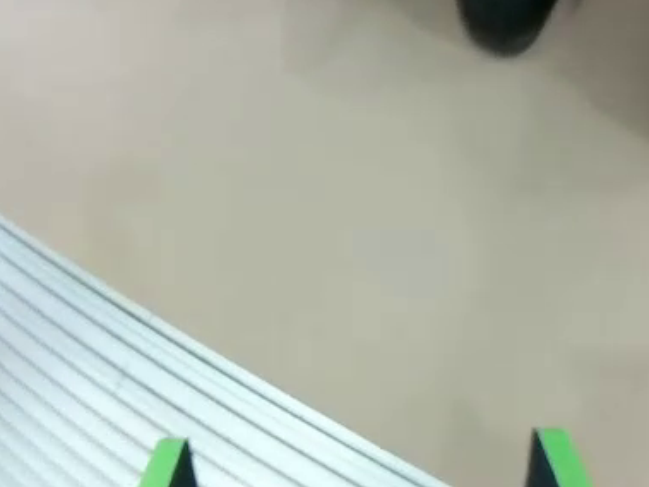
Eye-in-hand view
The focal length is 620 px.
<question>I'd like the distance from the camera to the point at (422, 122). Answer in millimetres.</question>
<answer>458 mm</answer>
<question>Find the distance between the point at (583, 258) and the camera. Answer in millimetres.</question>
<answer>417 mm</answer>
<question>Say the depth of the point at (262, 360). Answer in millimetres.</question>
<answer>467 mm</answer>
